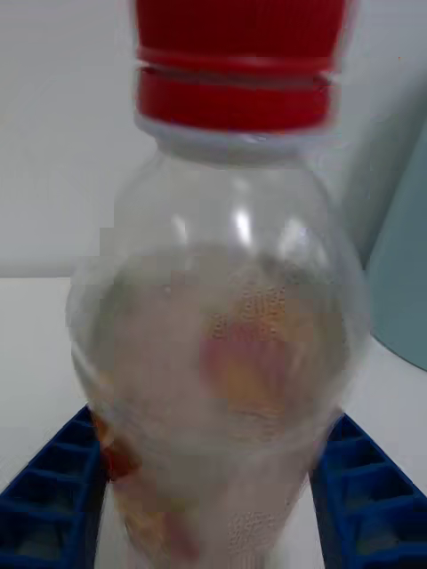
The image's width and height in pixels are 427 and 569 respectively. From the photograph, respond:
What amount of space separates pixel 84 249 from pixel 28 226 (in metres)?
0.053

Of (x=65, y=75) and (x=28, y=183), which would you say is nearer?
(x=65, y=75)

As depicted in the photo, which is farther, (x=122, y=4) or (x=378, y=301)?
(x=378, y=301)

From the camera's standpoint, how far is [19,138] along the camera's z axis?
274 millimetres

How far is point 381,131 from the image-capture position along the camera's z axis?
30.4 centimetres

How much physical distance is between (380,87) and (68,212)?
284mm

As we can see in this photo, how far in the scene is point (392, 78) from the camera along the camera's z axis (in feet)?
0.919

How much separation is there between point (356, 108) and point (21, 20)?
0.256 m

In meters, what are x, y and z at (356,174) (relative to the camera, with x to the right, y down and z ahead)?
(0.135, -0.105, 0.325)

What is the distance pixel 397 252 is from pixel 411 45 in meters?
0.159

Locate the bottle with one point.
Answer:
(223,338)

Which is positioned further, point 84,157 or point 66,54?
point 84,157

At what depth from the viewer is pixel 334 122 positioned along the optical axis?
0.965 ft

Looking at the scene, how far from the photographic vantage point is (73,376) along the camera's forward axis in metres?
0.248

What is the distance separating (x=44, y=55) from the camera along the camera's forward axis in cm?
24.4

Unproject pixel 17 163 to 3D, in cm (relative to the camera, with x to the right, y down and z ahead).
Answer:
(-15.9, -10.1, 28.4)

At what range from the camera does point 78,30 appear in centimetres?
23.8

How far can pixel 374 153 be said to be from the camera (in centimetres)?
31.5
